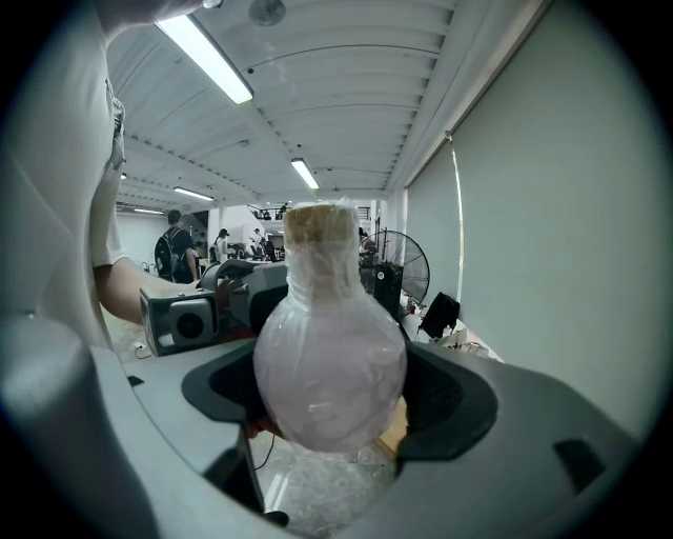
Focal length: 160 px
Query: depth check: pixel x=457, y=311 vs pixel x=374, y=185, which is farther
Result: Pixel x=374, y=185
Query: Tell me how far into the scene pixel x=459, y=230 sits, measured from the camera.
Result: Around 4.5 feet
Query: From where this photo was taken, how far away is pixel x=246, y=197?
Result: Around 14.1 feet
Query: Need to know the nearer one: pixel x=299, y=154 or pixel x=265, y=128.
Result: Pixel x=265, y=128
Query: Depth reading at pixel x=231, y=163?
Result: Around 8.4 feet
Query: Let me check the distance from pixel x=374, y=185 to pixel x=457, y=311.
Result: Around 11.7 feet
